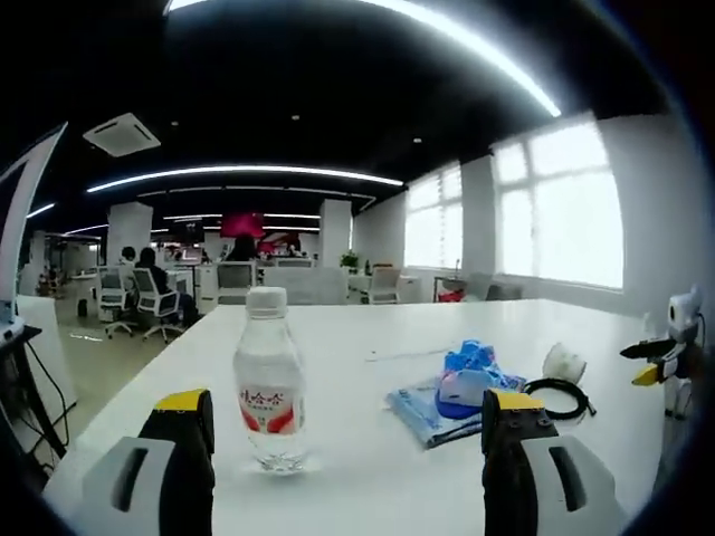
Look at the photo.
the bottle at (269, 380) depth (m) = 0.15
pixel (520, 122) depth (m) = 1.94
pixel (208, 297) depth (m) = 3.41
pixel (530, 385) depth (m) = 0.30
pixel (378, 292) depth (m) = 3.20
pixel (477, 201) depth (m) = 2.82
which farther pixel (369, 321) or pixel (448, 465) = pixel (369, 321)
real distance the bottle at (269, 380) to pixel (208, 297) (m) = 4.06
